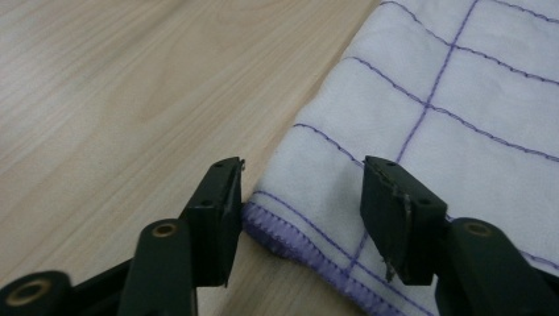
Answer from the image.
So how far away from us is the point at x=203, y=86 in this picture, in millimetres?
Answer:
144 millimetres.
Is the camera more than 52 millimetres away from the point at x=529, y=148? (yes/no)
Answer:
Yes.
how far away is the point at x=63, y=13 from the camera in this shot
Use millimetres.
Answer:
170 millimetres.
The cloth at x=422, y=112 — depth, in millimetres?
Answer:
135 millimetres.
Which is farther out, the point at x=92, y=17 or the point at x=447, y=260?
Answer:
The point at x=92, y=17.
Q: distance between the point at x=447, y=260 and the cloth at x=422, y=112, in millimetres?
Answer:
89 millimetres.
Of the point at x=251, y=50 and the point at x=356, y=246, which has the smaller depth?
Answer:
The point at x=356, y=246.
